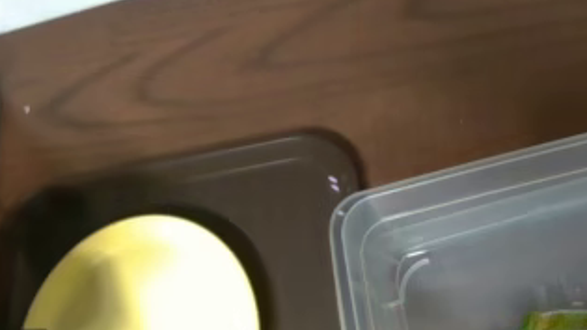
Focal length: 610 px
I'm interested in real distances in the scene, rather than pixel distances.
how far pixel [347, 194] from pixel [308, 105] That's roughly 84 millimeters.
How far from the camera would you say pixel [0, 120] is? Roughly 571 millimeters.
Camera-to-pixel [325, 282] range? Around 411 millimeters.
Checking: how far is pixel [28, 189] from my camera right now? Estimated at 529 millimeters.
the depth at pixel [99, 19]? It's about 578 millimeters away.
Is pixel [172, 185] at less than 910 millimeters from the camera? Return a boolean. True
Could you work out the distance between pixel [325, 282] and pixel [172, 185]? Roughly 149 millimeters in a straight line.
